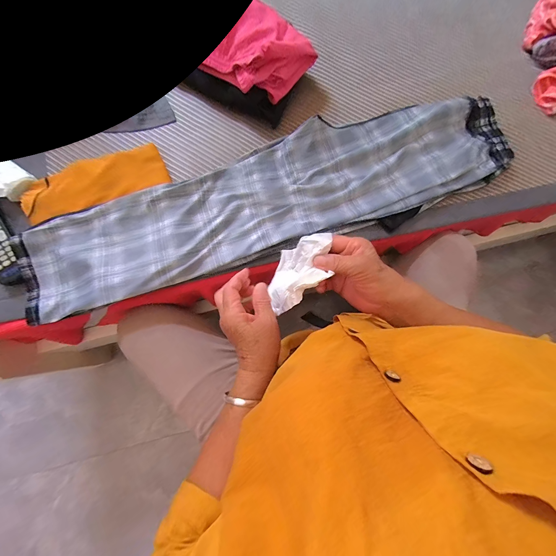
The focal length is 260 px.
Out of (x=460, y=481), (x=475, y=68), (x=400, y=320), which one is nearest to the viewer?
(x=460, y=481)

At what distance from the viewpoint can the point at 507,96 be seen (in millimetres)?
574

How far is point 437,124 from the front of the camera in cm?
49.4

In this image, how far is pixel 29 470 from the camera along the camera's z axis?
0.792 metres

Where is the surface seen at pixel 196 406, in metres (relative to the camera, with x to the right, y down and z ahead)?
(-0.137, 0.213, 0.437)

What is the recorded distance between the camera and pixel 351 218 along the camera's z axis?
474mm

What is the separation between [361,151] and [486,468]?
50.0 centimetres

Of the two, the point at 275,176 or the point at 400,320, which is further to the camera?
the point at 275,176

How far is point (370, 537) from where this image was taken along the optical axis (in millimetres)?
138

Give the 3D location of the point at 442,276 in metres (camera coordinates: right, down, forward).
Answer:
(0.307, -0.002, 0.490)

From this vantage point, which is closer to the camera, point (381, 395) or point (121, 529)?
point (381, 395)

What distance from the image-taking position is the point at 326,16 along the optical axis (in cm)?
64.0

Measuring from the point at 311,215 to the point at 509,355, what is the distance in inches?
13.70

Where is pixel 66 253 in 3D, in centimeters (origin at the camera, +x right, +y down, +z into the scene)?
(-34.6, -3.9, 42.8)

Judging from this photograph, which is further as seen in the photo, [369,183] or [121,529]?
[121,529]

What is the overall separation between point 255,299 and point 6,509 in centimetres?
109.6

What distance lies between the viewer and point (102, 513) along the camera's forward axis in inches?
29.77

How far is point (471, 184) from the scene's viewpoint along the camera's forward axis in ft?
1.613

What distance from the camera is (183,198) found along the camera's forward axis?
1.526ft

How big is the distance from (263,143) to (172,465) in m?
0.914

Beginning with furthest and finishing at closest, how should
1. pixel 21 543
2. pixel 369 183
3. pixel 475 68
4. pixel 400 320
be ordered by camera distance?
pixel 21 543
pixel 475 68
pixel 369 183
pixel 400 320

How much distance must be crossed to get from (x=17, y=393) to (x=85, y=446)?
26.6 cm

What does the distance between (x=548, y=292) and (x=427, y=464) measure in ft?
4.028
